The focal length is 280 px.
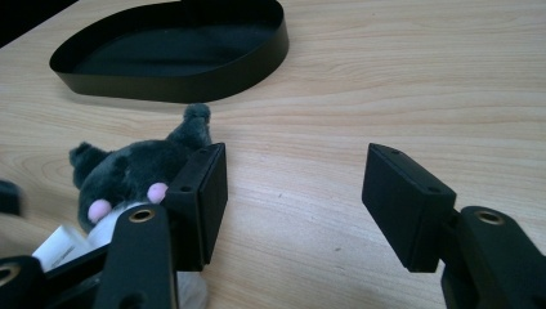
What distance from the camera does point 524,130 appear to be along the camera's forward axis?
16.2 cm

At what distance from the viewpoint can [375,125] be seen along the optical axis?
0.19 metres

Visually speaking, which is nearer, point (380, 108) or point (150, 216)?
point (150, 216)

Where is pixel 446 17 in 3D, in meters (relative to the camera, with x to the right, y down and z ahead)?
(0.161, -0.127, 0.258)

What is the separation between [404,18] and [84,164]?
0.977 ft

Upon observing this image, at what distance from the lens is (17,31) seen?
607 millimetres

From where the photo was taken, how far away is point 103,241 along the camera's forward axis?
92 millimetres

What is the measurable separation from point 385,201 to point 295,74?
0.18 metres

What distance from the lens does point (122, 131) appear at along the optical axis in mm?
250

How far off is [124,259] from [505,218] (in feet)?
0.28

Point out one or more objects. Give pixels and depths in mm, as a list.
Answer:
- plush [135,170]: 143 mm

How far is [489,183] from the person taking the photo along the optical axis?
14.6 cm

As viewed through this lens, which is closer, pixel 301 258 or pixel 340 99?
pixel 301 258

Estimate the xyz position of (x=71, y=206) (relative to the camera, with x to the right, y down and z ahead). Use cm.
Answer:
(-14.6, 3.8, 20.2)

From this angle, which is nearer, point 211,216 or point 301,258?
point 211,216

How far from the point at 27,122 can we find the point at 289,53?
0.952 feet

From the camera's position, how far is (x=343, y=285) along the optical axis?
0.424ft

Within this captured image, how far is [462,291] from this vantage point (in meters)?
0.06
